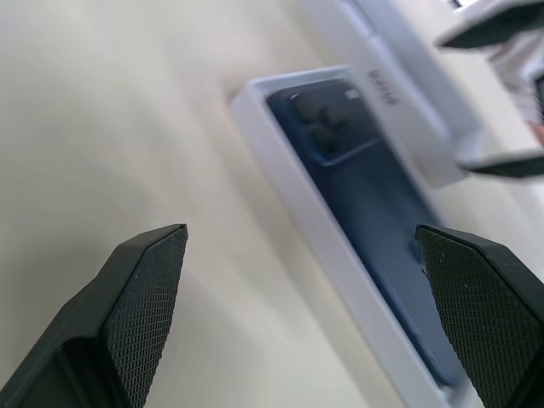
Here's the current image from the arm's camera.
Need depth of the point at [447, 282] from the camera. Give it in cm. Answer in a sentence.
From the lens, the point at [447, 282] is about 8.4 cm away.
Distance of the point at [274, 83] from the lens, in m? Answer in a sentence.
The range from the camera to the point at [274, 83] is 0.150 m.
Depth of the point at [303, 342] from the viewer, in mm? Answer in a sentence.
Along the camera's viewing axis, the point at [303, 342] is 135 mm out.
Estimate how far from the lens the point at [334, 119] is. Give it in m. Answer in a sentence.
The estimated depth of the point at [334, 119] from the camera is 0.160 m.
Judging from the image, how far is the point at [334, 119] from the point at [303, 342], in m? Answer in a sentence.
From the point at [334, 119] to the point at [303, 342] it is 0.101 m.
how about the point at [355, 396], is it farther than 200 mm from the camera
no
